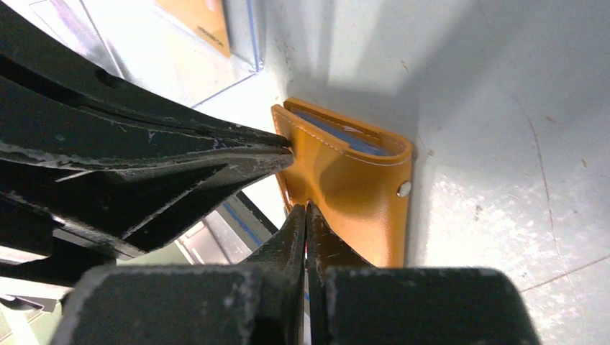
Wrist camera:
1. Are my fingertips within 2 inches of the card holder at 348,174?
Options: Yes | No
Yes
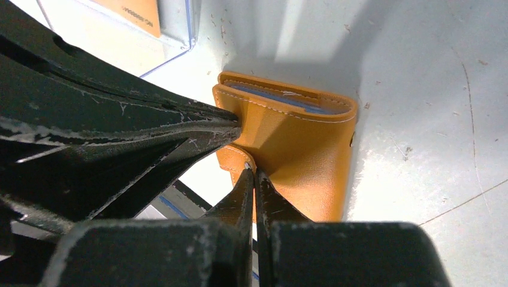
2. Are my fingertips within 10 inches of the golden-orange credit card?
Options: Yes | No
Yes
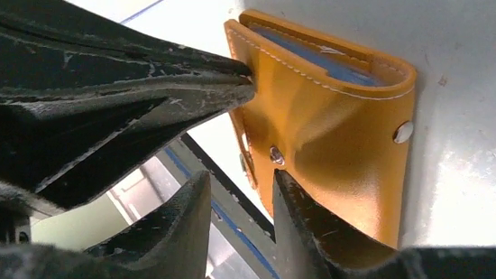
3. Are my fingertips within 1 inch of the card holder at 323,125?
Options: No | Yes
No
